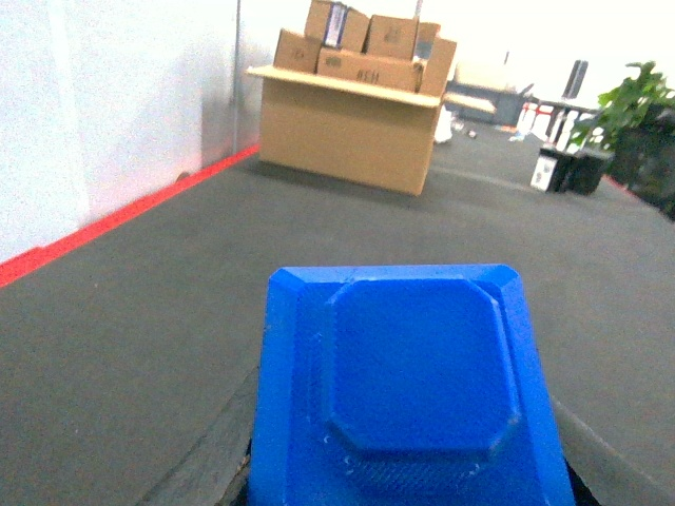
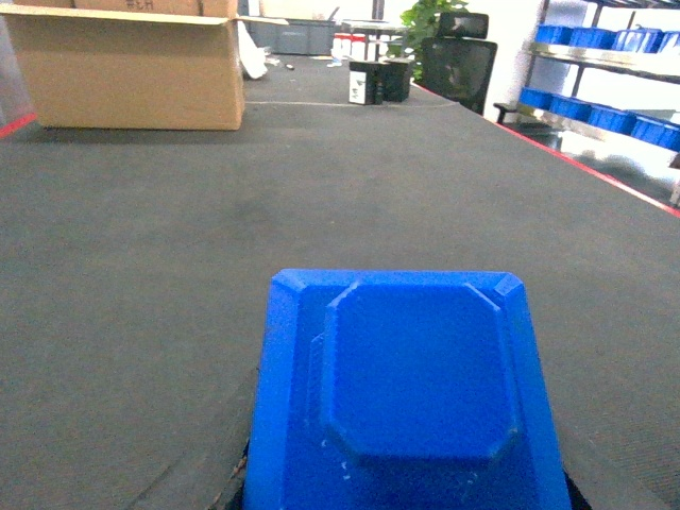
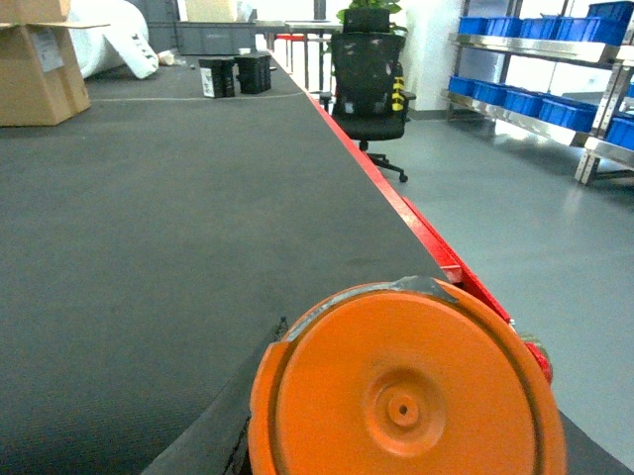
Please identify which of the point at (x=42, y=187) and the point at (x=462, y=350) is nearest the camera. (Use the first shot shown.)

The point at (x=462, y=350), it seems.

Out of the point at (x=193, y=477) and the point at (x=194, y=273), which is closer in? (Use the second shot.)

Closer: the point at (x=193, y=477)

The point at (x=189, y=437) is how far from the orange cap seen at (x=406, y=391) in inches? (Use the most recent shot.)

About 1.4 in.

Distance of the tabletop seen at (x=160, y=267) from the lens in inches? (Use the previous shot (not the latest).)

20.4 in, roughly.

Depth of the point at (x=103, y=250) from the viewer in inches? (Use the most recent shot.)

That's 21.4 in.

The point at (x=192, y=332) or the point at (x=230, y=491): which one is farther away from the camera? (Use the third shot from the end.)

The more distant is the point at (x=192, y=332).

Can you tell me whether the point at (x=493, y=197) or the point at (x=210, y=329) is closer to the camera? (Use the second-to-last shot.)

The point at (x=210, y=329) is in front.

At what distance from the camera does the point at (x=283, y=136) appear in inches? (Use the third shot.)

Its depth is about 41.6 in.

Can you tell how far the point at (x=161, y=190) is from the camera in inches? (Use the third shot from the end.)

Estimated at 36.6 in.

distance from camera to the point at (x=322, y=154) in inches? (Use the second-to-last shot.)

Somewhere near 37.3 in.

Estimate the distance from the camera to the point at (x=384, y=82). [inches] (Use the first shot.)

Close to 41.7 in.

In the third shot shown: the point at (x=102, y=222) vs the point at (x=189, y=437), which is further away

The more distant is the point at (x=102, y=222).

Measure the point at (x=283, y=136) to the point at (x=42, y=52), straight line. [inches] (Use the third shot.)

Roughly 26.6 in in a straight line.

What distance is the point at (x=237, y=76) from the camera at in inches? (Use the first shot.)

Somewhere near 45.4 in.

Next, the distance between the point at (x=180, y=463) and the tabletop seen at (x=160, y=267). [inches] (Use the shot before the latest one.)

Estimated: 19.7 in.

